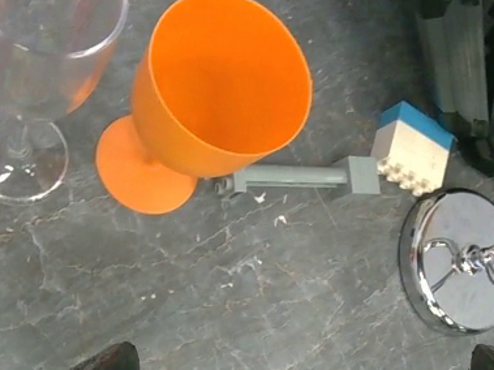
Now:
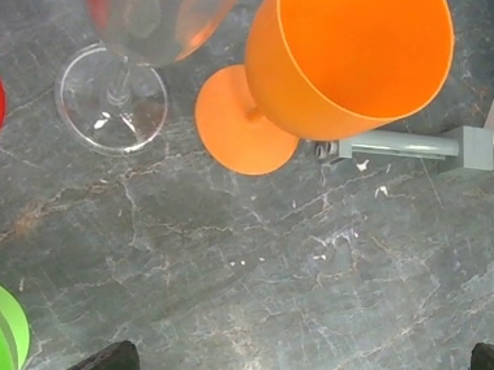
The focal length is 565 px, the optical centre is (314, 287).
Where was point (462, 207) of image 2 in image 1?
[357, 229]
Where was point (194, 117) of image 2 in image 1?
[96, 165]
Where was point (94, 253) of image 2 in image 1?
[5, 298]
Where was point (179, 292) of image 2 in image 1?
[92, 329]
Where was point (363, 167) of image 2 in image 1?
[260, 199]
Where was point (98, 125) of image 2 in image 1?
[1, 178]
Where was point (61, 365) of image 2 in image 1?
out of view
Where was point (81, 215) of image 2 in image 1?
out of view
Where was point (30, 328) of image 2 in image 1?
out of view
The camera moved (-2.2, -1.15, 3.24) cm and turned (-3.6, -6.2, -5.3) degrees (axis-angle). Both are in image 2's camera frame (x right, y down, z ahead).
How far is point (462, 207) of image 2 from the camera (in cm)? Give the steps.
Match in image 1: (357, 229)
Lens distortion: small
Corrected for the turn = (357, 229) rotated by (3.6, 6.2, 5.3) degrees = (427, 199)
Disparity in x = 427 - 462 = -35 px
Pixels from centre = 427 - 314 = 113 px
Depth = (focal length * move right - pixels from centre * move ahead) / disparity = (565 * (-2.2) - 113 * 3.24) / (-35) = (-1243 - 366.12) / (-35) = -1609.12 / (-35) = 46.0 cm
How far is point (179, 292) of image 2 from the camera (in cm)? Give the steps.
Match in image 1: (92, 329)
Lens distortion: small
Corrected for the turn = (92, 329) rotated by (3.6, 6.2, 5.3) degrees = (159, 275)
Disparity in x = 159 - 179 = -20 px
Pixels from centre = 159 - 314 = -155 px
Depth = (focal length * move right - pixels from centre * move ahead) / disparity = (565 * (-2.2) - (-155) * 3.24) / (-20) = (-1243 - (-502.2)) / (-20) = -740.8 / (-20) = 37.0 cm
